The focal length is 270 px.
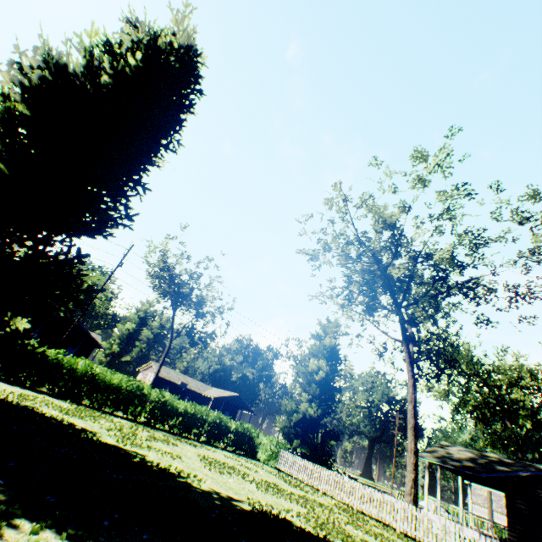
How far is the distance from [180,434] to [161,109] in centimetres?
2016

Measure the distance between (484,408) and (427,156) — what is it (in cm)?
3981

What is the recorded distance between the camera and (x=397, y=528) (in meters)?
14.0

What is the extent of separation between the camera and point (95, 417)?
1338 centimetres

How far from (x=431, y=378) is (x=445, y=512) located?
2296 cm

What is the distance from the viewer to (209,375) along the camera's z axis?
73.7 m

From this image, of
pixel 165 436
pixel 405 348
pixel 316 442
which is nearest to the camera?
pixel 165 436

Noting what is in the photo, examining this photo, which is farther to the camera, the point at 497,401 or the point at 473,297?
the point at 497,401

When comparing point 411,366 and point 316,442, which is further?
point 316,442

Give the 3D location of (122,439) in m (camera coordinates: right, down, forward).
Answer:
(-5.88, 6.69, 10.73)

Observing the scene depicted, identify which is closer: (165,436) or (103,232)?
(103,232)

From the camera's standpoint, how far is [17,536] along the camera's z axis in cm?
344

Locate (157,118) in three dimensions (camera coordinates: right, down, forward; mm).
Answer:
(-4893, -6566, 11641)

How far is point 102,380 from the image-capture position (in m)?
17.2

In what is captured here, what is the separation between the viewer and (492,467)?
2056 cm

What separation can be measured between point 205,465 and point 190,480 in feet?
12.4

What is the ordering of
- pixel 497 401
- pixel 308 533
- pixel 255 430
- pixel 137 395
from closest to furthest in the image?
pixel 308 533
pixel 137 395
pixel 255 430
pixel 497 401

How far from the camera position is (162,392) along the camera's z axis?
63.2 ft

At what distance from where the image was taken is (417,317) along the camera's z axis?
78.0 feet

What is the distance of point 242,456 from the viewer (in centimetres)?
1964

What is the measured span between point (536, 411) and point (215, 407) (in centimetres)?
5119

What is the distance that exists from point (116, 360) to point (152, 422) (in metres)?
69.4

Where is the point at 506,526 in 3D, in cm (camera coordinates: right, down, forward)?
(1526, 1652, 1753)
